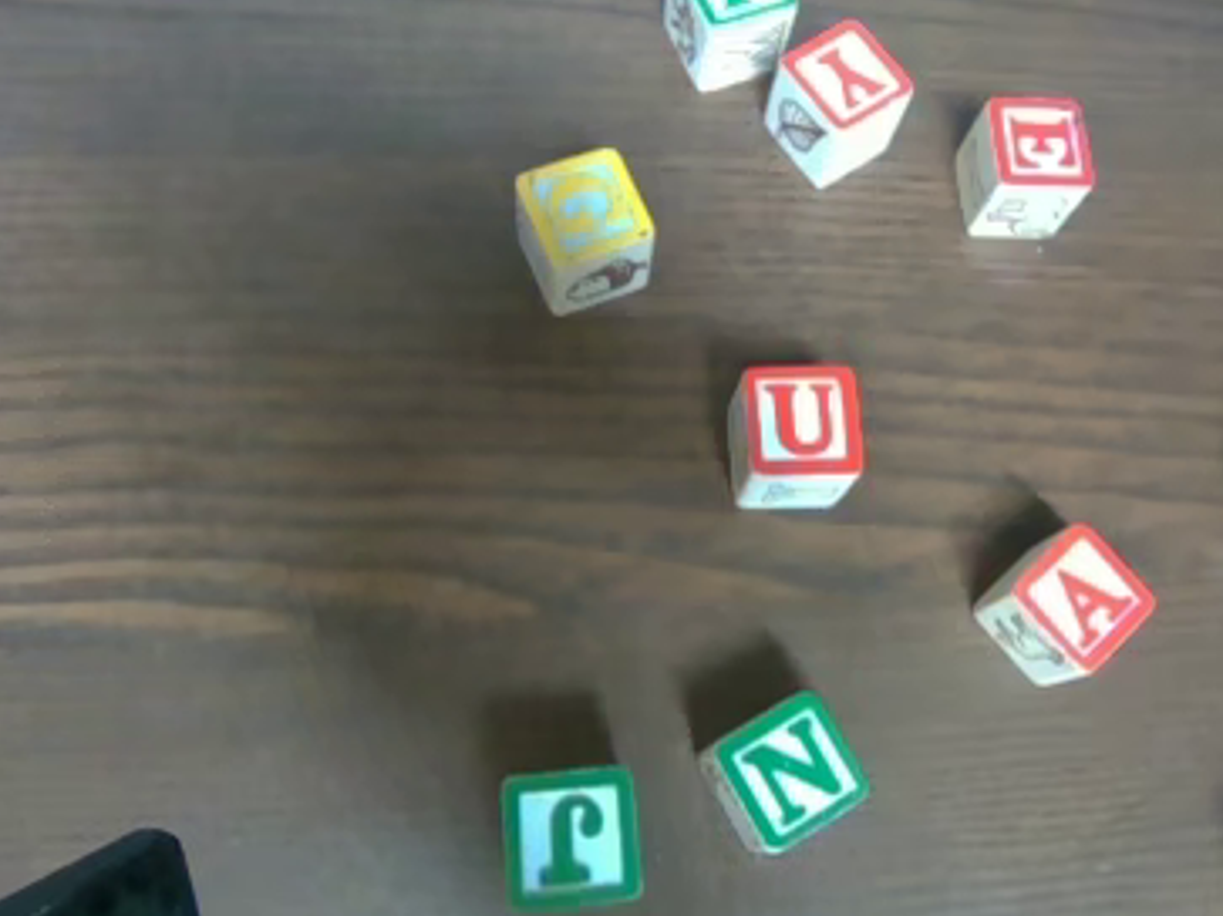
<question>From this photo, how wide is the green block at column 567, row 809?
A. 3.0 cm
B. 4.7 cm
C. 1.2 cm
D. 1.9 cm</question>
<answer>A</answer>
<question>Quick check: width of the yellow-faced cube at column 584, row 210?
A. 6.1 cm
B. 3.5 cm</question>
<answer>B</answer>
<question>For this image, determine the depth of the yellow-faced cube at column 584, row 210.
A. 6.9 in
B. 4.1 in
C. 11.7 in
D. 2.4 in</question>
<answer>C</answer>
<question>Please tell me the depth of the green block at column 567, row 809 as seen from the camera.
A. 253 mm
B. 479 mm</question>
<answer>A</answer>
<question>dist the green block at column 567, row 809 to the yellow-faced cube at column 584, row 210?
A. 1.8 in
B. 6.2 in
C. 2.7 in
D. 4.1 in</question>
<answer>B</answer>
